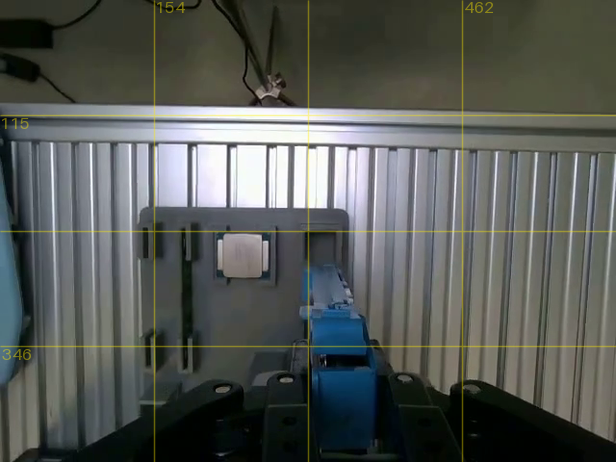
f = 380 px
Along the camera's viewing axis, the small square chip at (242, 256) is 358 mm out.
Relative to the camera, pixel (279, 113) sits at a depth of 369 mm.
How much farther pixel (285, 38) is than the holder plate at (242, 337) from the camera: 797 mm.
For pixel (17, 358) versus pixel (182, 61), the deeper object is pixel (182, 61).
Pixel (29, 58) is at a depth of 1176 mm.
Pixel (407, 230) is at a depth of 376 mm.
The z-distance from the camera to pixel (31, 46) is 1155 mm.
